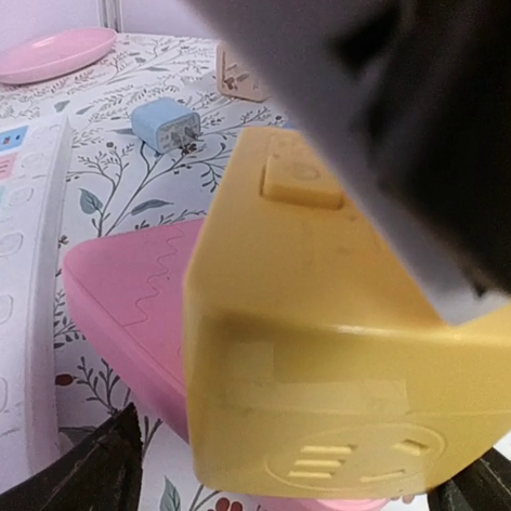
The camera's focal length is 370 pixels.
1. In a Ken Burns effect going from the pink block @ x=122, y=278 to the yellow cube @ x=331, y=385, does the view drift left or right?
right
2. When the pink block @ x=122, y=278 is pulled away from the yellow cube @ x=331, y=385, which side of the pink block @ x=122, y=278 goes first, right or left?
left
